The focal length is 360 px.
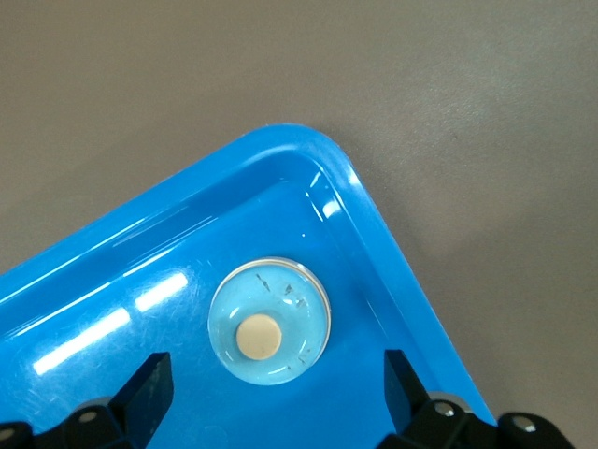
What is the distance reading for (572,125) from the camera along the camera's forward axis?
0.642 feet

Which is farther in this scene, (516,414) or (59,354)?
(59,354)

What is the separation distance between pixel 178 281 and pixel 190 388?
0.205 ft

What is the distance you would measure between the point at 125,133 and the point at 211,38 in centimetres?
7.5

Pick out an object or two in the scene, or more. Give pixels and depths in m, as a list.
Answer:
- bell [268,319]: 0.163 m

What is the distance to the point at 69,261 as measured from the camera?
177mm

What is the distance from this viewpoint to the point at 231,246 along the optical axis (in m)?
0.206

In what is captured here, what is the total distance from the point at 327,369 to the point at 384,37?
189 millimetres

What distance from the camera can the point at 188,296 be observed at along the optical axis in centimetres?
20.8

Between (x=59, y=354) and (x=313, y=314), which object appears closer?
(x=313, y=314)

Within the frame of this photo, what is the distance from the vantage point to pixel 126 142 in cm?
21.3

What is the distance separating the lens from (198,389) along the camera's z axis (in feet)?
0.679

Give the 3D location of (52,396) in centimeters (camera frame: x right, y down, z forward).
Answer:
(-14.7, 10.0, 21.1)

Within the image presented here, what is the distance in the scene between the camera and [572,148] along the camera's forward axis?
0.642 ft

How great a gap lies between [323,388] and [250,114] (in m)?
0.161

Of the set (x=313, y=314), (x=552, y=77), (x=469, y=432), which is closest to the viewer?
(x=469, y=432)

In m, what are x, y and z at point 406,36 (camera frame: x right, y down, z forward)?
(0.060, -0.107, 0.203)

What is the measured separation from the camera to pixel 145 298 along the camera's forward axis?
0.209 meters
